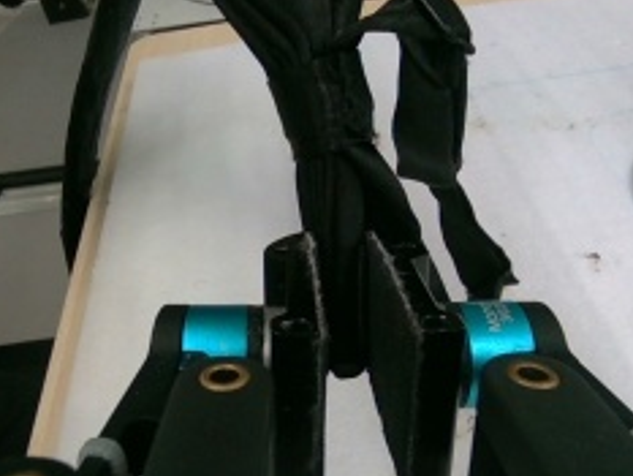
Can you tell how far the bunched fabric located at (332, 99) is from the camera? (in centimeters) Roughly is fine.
About 10 cm.
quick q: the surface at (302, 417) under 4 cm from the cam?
No.
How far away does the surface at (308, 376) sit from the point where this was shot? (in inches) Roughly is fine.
About 3 in.
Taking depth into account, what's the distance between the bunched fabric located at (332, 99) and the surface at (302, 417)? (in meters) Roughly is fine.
About 0.05 m.
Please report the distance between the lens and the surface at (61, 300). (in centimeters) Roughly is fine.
About 115 cm.
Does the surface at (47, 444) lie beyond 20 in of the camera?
No.
